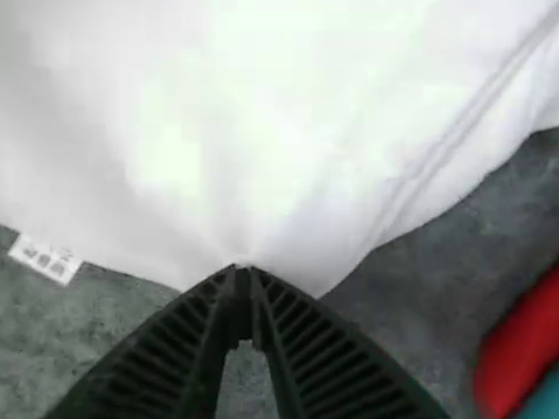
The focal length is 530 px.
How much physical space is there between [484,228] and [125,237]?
3.65 inches

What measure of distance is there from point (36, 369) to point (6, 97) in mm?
84

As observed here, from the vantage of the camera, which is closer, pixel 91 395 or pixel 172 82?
pixel 91 395

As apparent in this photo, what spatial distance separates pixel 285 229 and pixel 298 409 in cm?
4.7

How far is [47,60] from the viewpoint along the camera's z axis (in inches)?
4.80

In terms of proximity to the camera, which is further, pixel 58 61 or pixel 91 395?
pixel 58 61

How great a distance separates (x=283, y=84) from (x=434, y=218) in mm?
53

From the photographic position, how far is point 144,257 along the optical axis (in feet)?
0.453

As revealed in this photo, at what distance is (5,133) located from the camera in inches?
5.06

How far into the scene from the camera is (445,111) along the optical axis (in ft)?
0.377

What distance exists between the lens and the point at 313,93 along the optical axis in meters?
0.119

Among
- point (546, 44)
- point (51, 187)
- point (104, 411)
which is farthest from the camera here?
point (51, 187)

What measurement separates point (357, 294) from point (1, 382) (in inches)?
4.44

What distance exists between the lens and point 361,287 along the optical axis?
14.6 cm

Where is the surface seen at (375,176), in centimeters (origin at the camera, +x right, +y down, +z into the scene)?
(2.2, -0.7, 12.0)

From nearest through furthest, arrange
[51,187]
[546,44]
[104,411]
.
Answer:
[104,411], [546,44], [51,187]

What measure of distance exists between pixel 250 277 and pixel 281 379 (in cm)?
3.4

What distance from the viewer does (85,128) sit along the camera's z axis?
0.125m

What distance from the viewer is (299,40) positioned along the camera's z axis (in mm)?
117

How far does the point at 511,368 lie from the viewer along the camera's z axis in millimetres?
136

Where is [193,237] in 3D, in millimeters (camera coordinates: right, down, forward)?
(-21, 7, 132)

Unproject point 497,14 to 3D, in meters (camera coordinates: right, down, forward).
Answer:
(0.046, -0.041, 0.110)
